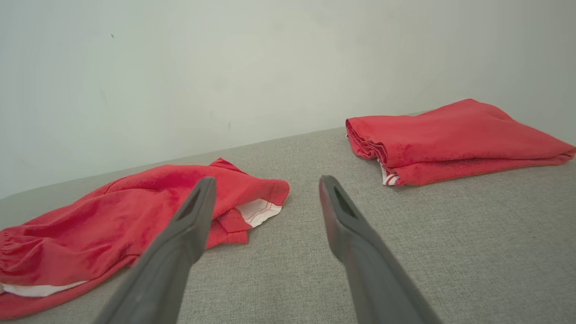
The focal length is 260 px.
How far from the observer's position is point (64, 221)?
0.829 feet

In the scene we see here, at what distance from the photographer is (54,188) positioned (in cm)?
46.1

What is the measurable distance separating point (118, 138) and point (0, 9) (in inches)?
13.66

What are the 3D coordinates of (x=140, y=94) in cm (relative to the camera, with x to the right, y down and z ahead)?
(-34.0, -15.5, 58.5)

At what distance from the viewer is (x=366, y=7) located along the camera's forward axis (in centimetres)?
53.3

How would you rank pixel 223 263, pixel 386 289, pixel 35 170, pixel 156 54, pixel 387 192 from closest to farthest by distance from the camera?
pixel 386 289 → pixel 223 263 → pixel 387 192 → pixel 156 54 → pixel 35 170

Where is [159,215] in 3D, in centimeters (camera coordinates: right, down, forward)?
(-13.3, 5.5, 25.6)

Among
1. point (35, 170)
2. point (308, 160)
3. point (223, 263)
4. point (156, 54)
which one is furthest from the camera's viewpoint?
point (35, 170)

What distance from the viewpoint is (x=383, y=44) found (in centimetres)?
56.3

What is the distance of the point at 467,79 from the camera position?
0.596 m

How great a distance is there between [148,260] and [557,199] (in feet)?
1.086

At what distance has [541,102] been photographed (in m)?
0.619

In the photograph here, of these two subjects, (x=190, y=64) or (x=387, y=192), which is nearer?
(x=387, y=192)

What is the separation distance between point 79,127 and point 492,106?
2.727 ft

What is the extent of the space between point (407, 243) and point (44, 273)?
13.03 inches

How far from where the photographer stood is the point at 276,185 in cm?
26.8

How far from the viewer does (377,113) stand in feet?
2.045

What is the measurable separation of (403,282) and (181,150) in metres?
0.656

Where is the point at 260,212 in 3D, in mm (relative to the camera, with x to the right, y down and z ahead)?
(-30, 54, 270)

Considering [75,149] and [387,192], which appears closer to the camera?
[387,192]

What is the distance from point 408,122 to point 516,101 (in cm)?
47.0

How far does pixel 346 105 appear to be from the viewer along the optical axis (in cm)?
61.3

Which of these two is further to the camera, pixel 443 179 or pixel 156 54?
pixel 156 54
